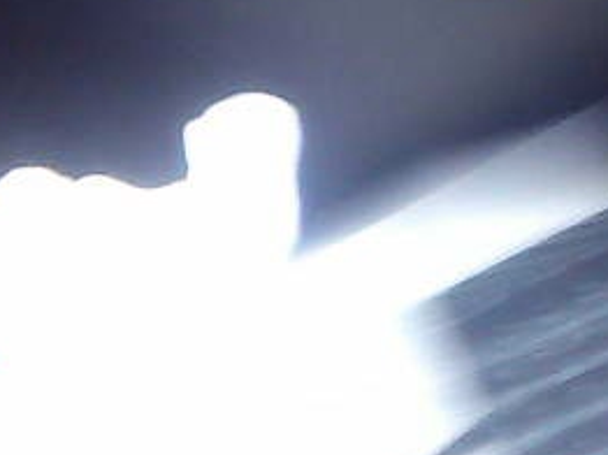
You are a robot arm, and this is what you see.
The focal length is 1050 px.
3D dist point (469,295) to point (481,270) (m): 0.02
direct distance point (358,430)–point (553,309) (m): 0.12
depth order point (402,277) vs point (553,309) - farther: point (402,277)
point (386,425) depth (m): 0.49
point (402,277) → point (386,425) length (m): 0.07
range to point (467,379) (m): 0.45
